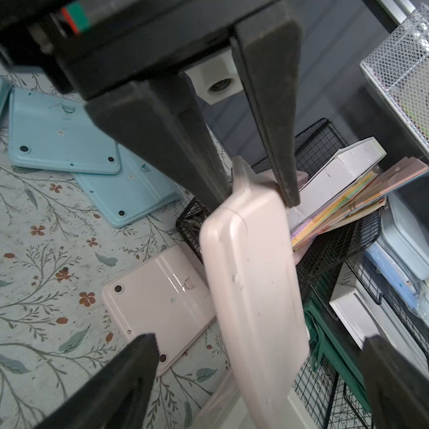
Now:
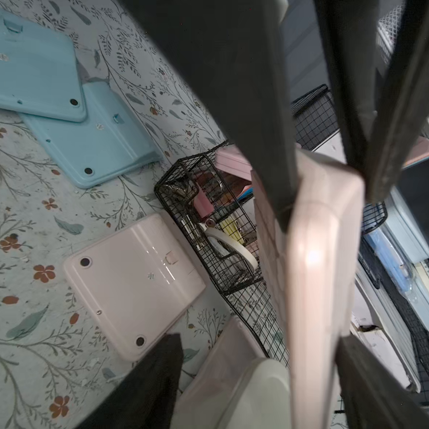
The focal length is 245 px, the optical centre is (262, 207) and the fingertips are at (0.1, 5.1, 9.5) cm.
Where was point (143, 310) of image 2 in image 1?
[165, 330]
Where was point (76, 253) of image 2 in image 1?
[111, 281]
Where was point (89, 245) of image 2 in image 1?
[122, 275]
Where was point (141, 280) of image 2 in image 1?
[164, 304]
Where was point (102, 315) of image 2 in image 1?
[132, 334]
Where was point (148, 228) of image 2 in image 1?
[170, 258]
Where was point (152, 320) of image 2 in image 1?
[173, 340]
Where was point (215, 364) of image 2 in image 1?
[229, 384]
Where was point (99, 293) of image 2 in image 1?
[129, 315]
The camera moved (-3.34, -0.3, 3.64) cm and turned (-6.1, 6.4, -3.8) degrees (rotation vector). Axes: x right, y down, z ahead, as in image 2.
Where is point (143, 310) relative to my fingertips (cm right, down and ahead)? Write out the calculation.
Match in image 1: (165, 330)
Lens distortion: small
Without the rotation = (165, 330) rotated by (6.1, -6.4, 3.8) degrees = (130, 297)
Shift in x = 130 - 143 = -13 px
Pixels from centre = 130 - 262 = -132 px
Depth = (focal length * move right - pixels from centre * move ahead) / shift = (245 * (-3.34) - (-132) * 3.64) / (-13) = (-818.3 - (-480.48)) / (-13) = -337.82 / (-13) = 26.0 cm
Right of the camera: about -12.6 cm
Down from the camera: about 10.2 cm
From the fingertips = (right, down, depth) - fingertips = (-12.6, 10.2, 26.0) - (0.1, 5.1, 9.5) = (-12.7, 5.1, 16.5) cm
Between the fingers? no
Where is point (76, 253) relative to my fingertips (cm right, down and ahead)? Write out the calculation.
Match in image 1: (111, 281)
Lens distortion: small
Without the rotation = (111, 281) rotated by (6.1, -6.4, 3.8) degrees = (71, 247)
Shift in y = 247 - 253 = -6 px, too small to triangulate
Depth by eye: about 24.6 cm
Right of the camera: about -18.6 cm
Down from the camera: about 4.3 cm
From the fingertips = (right, down, depth) - fingertips = (-18.6, 4.3, 24.6) - (0.1, 5.1, 9.5) = (-18.7, -0.8, 15.1) cm
Between the fingers? no
